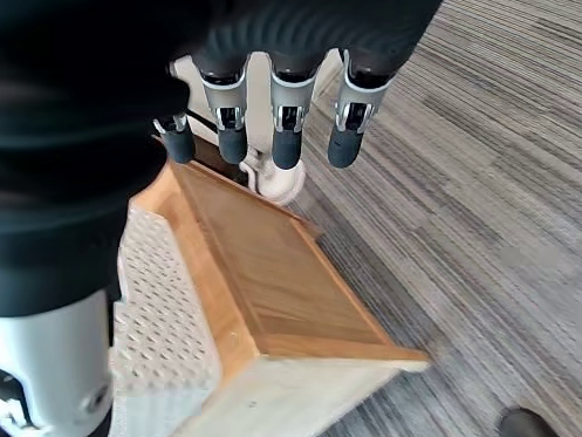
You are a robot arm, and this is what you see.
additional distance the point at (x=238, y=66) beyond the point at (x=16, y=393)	0.08 m
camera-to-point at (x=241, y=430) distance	0.39 m
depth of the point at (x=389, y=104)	0.81 m
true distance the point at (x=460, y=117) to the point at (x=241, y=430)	0.64 m
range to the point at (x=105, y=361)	0.07 m
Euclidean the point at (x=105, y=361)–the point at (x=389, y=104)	0.82 m
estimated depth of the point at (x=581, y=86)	0.63 m
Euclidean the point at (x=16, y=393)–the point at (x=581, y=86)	0.79 m
